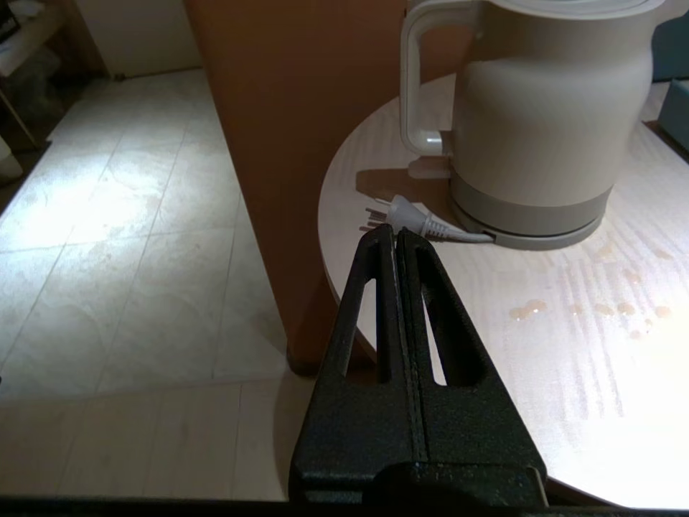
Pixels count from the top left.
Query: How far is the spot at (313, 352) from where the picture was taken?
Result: I'd estimate 4.0 ft.
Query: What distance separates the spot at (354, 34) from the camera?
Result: It's 2.2 ft away.
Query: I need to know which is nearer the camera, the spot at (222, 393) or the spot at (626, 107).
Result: Pretty sure it's the spot at (626, 107).
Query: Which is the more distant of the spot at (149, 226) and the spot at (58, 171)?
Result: It's the spot at (58, 171).
